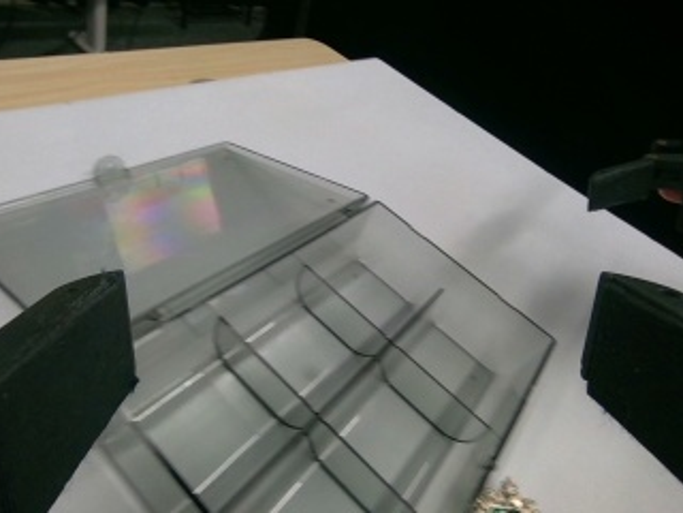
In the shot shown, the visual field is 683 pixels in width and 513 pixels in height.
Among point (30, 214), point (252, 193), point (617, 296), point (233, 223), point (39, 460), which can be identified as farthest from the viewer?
point (252, 193)

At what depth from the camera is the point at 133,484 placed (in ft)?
0.543

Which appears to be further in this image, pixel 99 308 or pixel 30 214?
pixel 30 214

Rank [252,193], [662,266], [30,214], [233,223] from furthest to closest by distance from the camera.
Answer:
[662,266] > [252,193] > [233,223] > [30,214]

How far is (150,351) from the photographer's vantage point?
0.166m

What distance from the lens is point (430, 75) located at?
3.798 feet

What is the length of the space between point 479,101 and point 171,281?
3.313 feet

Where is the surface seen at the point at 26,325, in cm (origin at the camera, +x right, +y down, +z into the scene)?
(-4.4, 1.0, 6.3)

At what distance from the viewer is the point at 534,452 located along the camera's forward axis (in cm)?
24.9

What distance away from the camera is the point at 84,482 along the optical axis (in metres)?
0.162

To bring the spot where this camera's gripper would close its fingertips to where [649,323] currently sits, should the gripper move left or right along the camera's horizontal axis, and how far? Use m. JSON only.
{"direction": "right", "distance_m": 0.045}

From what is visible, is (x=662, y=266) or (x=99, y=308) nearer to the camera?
(x=99, y=308)

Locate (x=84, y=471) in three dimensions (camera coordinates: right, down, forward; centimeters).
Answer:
(-9.5, 7.9, 16.4)

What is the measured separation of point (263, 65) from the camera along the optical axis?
51.1cm

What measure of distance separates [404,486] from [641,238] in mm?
421

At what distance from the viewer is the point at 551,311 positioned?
0.344 metres

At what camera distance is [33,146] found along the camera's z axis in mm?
266

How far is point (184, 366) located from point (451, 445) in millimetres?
134

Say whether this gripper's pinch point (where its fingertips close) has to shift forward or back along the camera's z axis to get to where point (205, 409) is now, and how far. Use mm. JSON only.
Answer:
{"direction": "forward", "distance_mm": 81}

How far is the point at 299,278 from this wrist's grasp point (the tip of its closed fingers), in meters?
0.135

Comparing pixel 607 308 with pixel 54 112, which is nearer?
pixel 607 308

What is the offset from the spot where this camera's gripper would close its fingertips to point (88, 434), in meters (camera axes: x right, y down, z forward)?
(-0.044, 0.021, -0.043)

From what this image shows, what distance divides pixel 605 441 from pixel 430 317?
0.396 feet

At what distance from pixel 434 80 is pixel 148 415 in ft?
3.720

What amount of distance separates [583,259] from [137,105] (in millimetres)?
388

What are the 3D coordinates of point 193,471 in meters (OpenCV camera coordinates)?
(-0.058, 0.083, 0.176)

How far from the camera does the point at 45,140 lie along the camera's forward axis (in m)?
0.273
